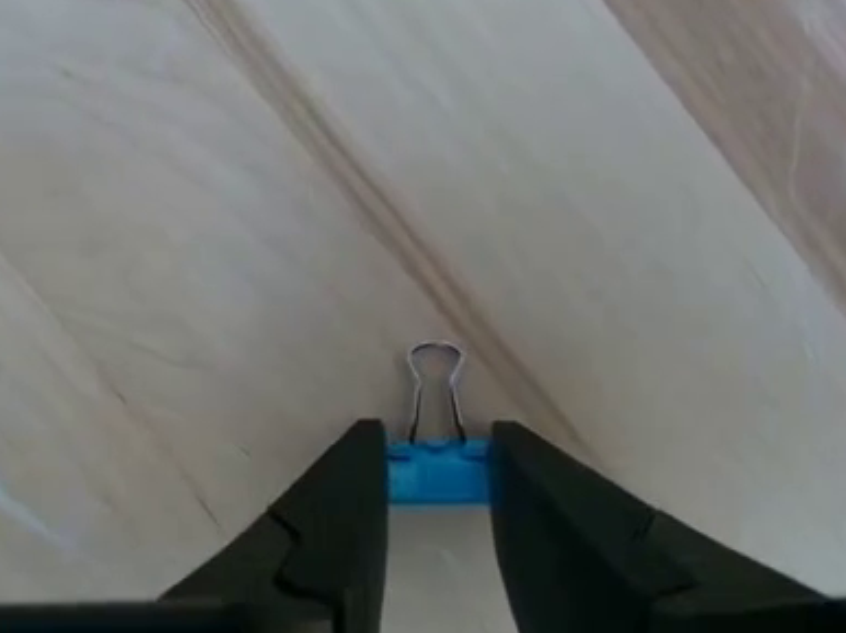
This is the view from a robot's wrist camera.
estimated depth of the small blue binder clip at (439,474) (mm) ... 97
